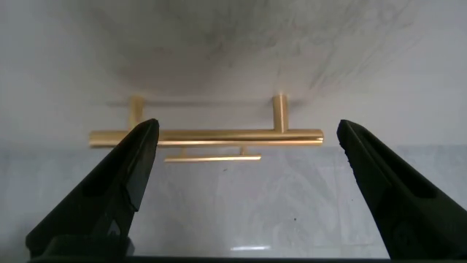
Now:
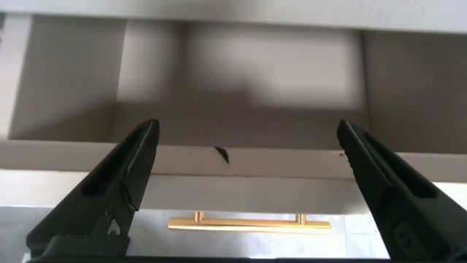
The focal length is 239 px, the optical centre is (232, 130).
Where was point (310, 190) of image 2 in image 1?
out of view
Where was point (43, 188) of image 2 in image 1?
out of view
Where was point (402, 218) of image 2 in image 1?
on the gripper
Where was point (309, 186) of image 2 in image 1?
out of view
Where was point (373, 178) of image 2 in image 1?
on the gripper
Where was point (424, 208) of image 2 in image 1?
on the gripper
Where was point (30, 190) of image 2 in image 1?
out of view
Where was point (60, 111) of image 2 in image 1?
out of view
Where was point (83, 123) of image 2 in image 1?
out of view
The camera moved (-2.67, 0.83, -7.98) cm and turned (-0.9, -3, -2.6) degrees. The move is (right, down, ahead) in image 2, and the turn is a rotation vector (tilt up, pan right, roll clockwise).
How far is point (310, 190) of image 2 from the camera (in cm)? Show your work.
Match in image 1: out of view, so can't triangulate
Depth by eye ≈ 13.2 cm
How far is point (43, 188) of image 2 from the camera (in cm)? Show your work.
Match in image 1: out of view, so can't triangulate
Depth by eye ≈ 13.2 cm
